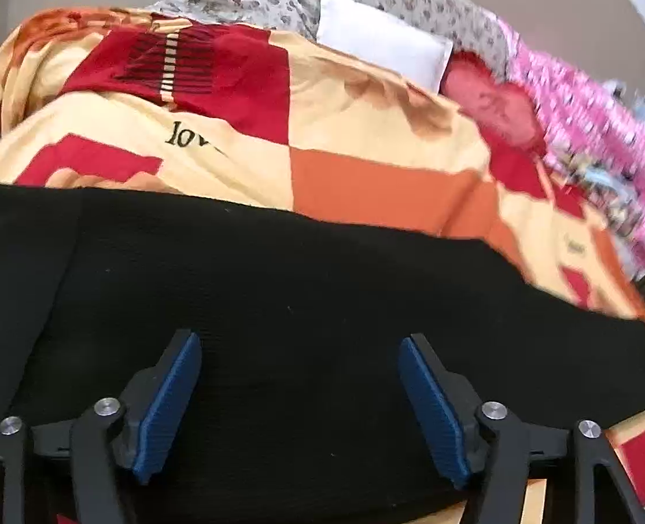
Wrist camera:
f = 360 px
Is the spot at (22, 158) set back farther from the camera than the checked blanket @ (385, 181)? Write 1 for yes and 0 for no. 0
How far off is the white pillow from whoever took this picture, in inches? The white pillow sits about 31.0 in away.
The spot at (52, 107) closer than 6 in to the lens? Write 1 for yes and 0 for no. 0
